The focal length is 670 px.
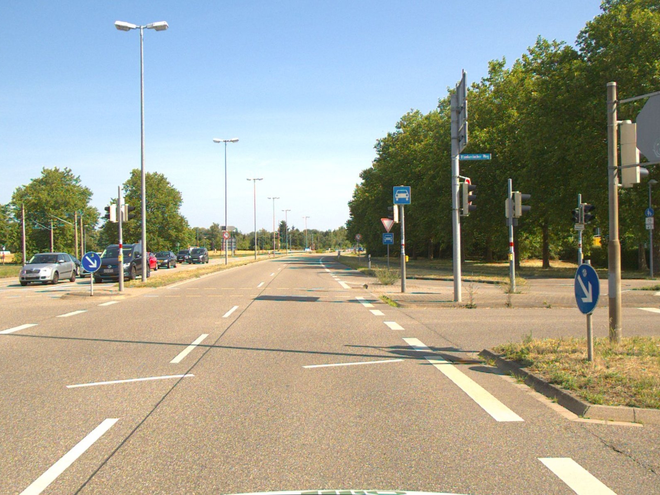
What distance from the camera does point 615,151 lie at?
9391mm

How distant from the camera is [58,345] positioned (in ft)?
34.8

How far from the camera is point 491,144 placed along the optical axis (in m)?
47.3

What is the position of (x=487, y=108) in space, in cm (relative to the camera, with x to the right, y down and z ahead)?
(1148, -961, 4856)

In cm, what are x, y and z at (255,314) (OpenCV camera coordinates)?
(-174, 149, 1547)

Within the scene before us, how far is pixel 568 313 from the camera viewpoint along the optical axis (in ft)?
52.0

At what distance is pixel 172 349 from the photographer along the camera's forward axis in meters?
10.1

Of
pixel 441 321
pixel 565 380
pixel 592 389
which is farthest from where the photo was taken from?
pixel 441 321

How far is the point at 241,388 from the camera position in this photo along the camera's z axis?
7.33m

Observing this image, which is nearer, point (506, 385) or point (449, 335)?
point (506, 385)

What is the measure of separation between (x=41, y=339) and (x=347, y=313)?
23.3ft

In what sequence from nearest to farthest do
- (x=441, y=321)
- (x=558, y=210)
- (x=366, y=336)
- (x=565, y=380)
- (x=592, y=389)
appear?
(x=592, y=389)
(x=565, y=380)
(x=366, y=336)
(x=441, y=321)
(x=558, y=210)

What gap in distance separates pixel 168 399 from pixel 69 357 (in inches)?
130

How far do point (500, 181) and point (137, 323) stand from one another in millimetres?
41169

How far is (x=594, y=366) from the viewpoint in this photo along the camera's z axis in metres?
7.83

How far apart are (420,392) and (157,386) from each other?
2.87m

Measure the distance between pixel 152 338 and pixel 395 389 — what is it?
558cm

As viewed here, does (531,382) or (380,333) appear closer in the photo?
(531,382)

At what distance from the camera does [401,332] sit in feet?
40.3

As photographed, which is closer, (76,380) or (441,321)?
(76,380)

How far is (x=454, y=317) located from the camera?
14.9m

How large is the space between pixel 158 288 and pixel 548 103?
21.7 metres

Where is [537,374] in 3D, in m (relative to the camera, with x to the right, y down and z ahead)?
(2.38, 1.39, 7.70)
